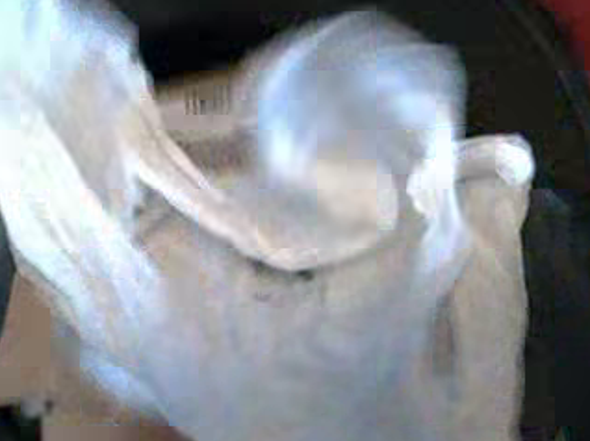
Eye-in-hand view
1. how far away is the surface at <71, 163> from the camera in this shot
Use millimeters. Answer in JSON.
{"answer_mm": 100}
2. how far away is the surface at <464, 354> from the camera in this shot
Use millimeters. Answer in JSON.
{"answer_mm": 101}
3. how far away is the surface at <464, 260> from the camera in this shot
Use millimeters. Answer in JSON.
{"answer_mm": 99}
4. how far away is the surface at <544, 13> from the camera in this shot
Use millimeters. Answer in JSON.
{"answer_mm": 281}
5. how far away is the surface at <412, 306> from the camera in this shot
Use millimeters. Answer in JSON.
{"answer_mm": 104}
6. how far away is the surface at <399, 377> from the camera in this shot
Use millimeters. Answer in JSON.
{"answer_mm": 108}
